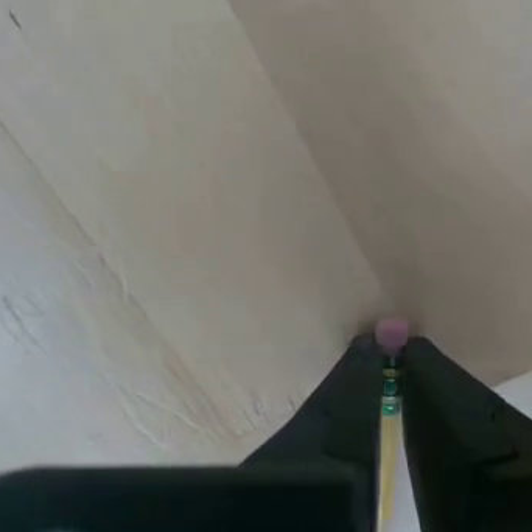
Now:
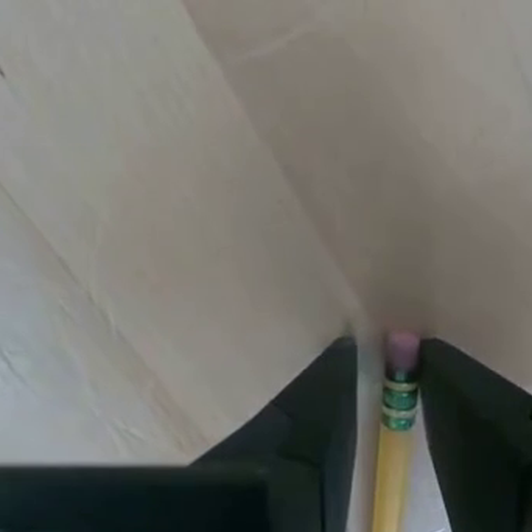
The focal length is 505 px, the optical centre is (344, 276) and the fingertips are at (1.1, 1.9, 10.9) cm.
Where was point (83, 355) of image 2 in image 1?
[96, 318]
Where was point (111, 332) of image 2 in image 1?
[123, 295]
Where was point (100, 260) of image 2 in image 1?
[115, 222]
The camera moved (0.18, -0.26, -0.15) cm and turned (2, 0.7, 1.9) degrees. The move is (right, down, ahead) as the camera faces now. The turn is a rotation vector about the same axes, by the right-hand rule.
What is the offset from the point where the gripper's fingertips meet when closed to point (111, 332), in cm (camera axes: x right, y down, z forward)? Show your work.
Match in image 1: (123, 295)
Lens distortion: small
Corrected for the turn = (123, 295) rotated by (-2, -0.7, -1.9) degrees = (116, 320)
Parallax in y = 320 − 332 = -12 px
Pixels from centre = 320 − 276 = 44 px
Depth = (focal length × move down − pixels from centre × move ahead) ÷ parallax = (505 × (-0.26) − 44 × (-0.15)) ÷ (-12) = (-131.3 − (-6.6)) ÷ (-12) = -124.7 ÷ (-12) = 10.4 cm
Right of the camera = (x − centre x) × depth ÷ focal length = (111 − 344) × 10.4 ÷ 505 = -4.8 cm
Down from the camera = (y − centre y) × depth ÷ focal length = (332 − 276) × 10.4 ÷ 505 = 1.2 cm
Offset = (right, down, depth) − fingertips = (-4.8, 1.2, 10.4) − (1.1, 1.9, 10.9) = (-5.9, -0.7, -0.5) cm
Would the fingertips close on that exact spot? no
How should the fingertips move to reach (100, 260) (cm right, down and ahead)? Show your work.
Match in image 1: (115, 222)
Lens distortion: small
Corrected for the turn = (115, 222) rotated by (-2, -0.7, -1.9) degrees = (107, 247)
Parallax in y = 247 − 260 = -13 px
Pixels from centre = 247 − 276 = -29 px
Depth = (focal length × move down − pixels from centre × move ahead) ÷ parallax = (505 × (-0.26) − (-29) × (-0.15)) ÷ (-13) = (-131.3 − 4.35) ÷ (-13) = -135.65 ÷ (-13) = 10.4 cm
Right of the camera = (x − centre x) × depth ÷ focal length = (100 − 344) × 10.4 ÷ 505 = -5.0 cm
Down from the camera = (y − centre y) × depth ÷ focal length = (260 − 276) × 10.4 ÷ 505 = -0.3 cm
Offset = (right, down, depth) − fingertips = (-5.0, -0.3, 10.4) − (1.1, 1.9, 10.9) = (-6.1, -2.2, -0.5) cm
Would the fingertips close on that exact spot? no
